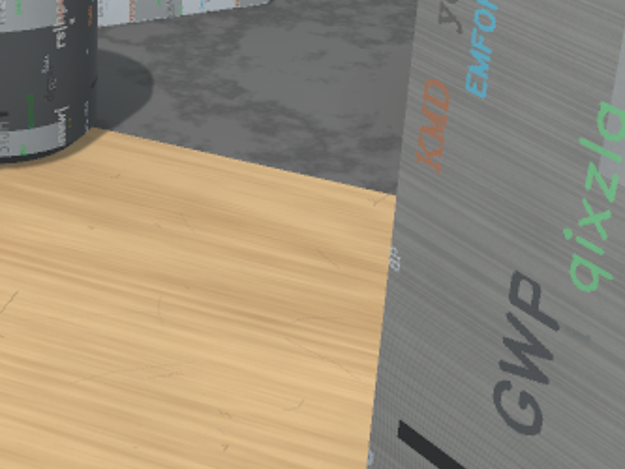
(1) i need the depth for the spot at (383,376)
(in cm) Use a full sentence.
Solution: The photo places the spot at (383,376) at a depth of 36.1 cm.
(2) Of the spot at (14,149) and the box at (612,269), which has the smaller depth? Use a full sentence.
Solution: From the camera's viewpoint, the closer of the spot at (14,149) and the box at (612,269) is the box at (612,269).
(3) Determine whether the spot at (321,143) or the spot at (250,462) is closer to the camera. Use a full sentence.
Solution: Comparing how far the spot at (321,143) and the spot at (250,462) are from the camera, the nearer is the spot at (250,462).
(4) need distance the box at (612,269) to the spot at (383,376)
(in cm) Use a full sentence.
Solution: The actual distance between the box at (612,269) and the spot at (383,376) is close to 8.3 cm.
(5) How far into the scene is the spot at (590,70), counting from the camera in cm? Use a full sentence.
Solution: The estimated depth of the spot at (590,70) from the camera is 28.5 cm.
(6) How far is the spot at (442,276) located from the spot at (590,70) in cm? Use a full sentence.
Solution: The Euclidean distance from the spot at (442,276) to the spot at (590,70) measures 6.8 cm.
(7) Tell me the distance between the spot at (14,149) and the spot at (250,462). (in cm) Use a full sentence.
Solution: Going straight from the spot at (14,149) to the spot at (250,462) covers 18.5 cm.
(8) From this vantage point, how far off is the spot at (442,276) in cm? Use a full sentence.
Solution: The camera sees the spot at (442,276) at a depth of 33.4 cm.
